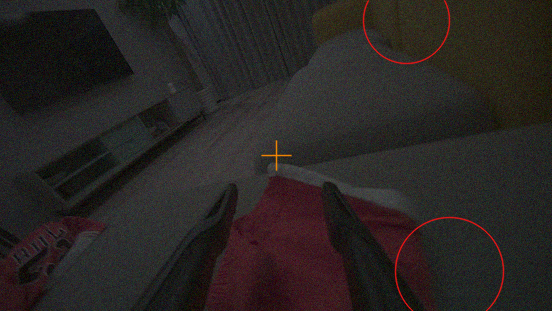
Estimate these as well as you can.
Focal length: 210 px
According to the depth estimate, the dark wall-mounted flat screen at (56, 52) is 1.79 metres from the camera.
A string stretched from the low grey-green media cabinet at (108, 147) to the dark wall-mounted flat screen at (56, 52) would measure 0.97 metres.
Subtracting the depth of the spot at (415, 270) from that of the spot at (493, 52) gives 0.27 metres.
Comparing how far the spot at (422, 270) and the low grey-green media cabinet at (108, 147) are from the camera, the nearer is the spot at (422, 270).
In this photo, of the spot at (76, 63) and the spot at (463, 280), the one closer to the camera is the spot at (463, 280).
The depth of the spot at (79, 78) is 1.95 metres.
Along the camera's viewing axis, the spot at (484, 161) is 0.23 metres out.
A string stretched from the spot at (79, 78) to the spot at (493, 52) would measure 2.86 metres.
